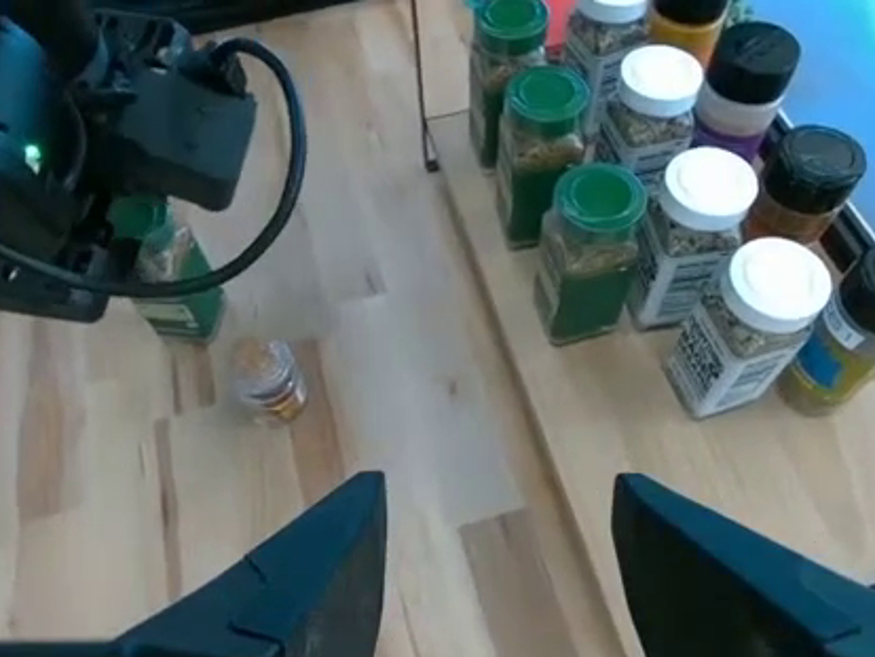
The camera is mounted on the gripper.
[request] If the image were wrongly displayed as its mirror image, which way would one look from the white-capped jar near (749, 326) to find the green cap near (599, 191), left or right?
[a] right [b] left
[reply] a
[request] In a mirror-image copy of this photo, is the green-capped spice jar near (588, 246) to the left or right of the white-capped jar near (749, 326)?
[a] left [b] right
[reply] b
